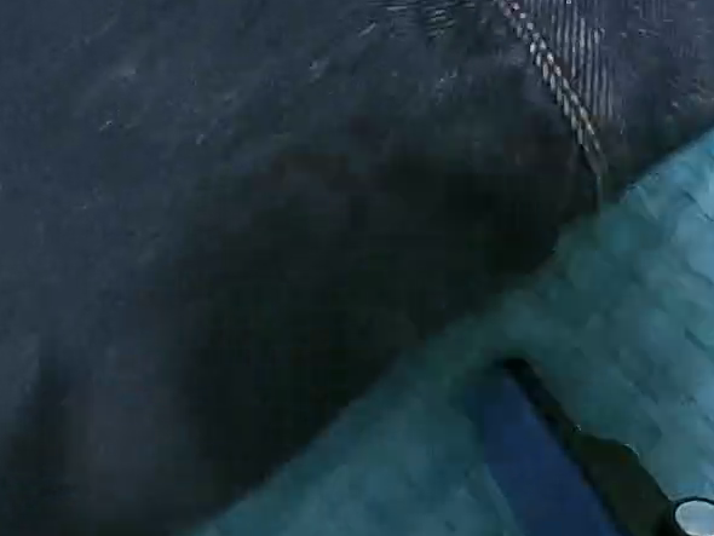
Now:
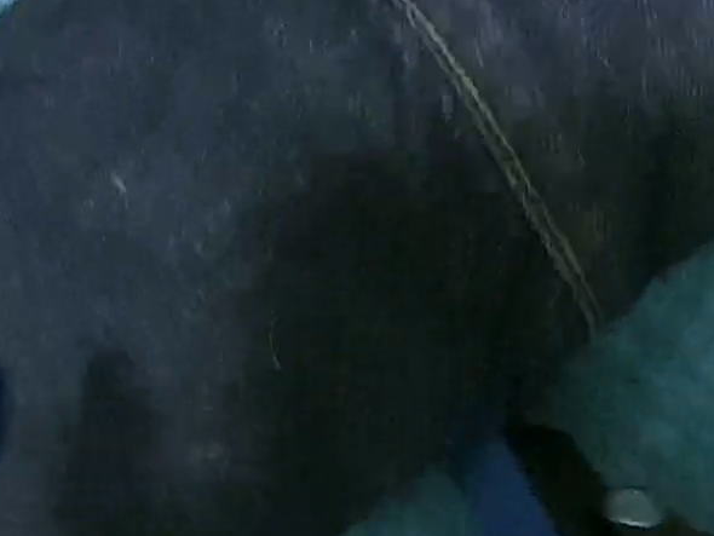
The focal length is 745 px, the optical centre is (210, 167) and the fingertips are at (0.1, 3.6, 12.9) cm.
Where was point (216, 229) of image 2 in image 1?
[225, 115]
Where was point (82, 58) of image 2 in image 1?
out of view
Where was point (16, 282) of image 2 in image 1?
[2, 169]
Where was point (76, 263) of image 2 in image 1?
[71, 149]
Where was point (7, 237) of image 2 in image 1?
out of view
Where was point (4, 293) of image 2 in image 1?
out of view
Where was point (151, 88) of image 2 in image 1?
out of view
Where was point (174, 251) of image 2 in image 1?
[177, 139]
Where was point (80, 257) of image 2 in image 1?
[76, 143]
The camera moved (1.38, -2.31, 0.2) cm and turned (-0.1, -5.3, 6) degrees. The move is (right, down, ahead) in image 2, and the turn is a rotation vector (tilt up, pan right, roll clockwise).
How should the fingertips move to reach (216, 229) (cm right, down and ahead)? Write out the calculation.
In image 1: (225, 115)
Lens distortion: small
Corrected for the turn = (225, 115) rotated by (0.1, 5.3, -6) degrees = (289, 108)
Shift in y = 108 - 229 = -121 px
Pixels from centre = 108 - 167 = -59 px
Depth = (focal length * move down - pixels from centre * move ahead) / shift = (745 * (-2.31) - (-59) * 0.2) / (-121) = (-1720.95 - (-11.8)) / (-121) = -1709.15 / (-121) = 14.1 cm
Right of the camera = (x - centre x) * depth / focal length = (216 - 210) * 14.1 / 745 = 0.1 cm
Down from the camera = (y - centre y) * depth / focal length = (229 - 167) * 14.1 / 745 = 1.2 cm
From the fingertips = (right, down, depth) - fingertips = (0.1, 1.2, 14.1) - (0.1, 3.6, 12.9) = (0.0, -2.4, 1.2) cm
Between the fingers? no
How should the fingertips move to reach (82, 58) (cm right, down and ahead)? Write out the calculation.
In image 1: out of view, so can't triangulate
Depth by eye: about 14.9 cm
Right of the camera = (x - centre x) * depth / focal length = (82 - 210) * 14.9 / 745 = -2.6 cm
Down from the camera = (y - centre y) * depth / focal length = (58 - 167) * 14.9 / 745 = -2.2 cm
From the fingertips = (right, down, depth) - fingertips = (-2.6, -2.2, 14.9) - (0.1, 3.6, 12.9) = (-2.7, -5.8, 2.0) cm
Between the fingers? no
